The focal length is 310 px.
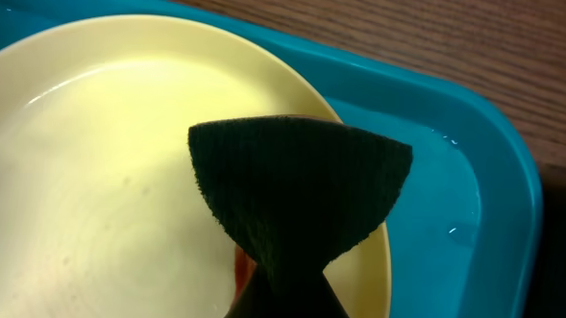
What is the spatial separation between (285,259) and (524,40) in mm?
149

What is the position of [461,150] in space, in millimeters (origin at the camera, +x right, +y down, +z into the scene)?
(75, -4, 130)

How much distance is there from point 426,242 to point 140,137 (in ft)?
0.416

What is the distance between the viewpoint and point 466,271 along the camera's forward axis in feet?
0.406

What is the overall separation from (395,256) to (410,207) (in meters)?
0.021

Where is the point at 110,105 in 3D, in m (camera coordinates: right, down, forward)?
(-0.073, -0.023, 0.133)

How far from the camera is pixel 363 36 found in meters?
0.138

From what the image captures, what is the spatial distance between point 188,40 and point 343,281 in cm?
11.4

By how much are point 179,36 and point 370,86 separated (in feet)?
0.266

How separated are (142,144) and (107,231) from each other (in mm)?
39

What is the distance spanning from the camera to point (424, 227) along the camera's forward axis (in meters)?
0.128

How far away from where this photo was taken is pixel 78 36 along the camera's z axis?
4.75 inches

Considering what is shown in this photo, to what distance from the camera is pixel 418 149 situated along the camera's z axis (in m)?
0.131

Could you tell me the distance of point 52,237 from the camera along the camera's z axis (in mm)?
129

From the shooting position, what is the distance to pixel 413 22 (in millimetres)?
138

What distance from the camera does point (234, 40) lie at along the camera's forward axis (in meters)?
0.123

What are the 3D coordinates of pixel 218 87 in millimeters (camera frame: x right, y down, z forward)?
(-27, -30, 133)

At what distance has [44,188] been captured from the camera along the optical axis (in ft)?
0.431
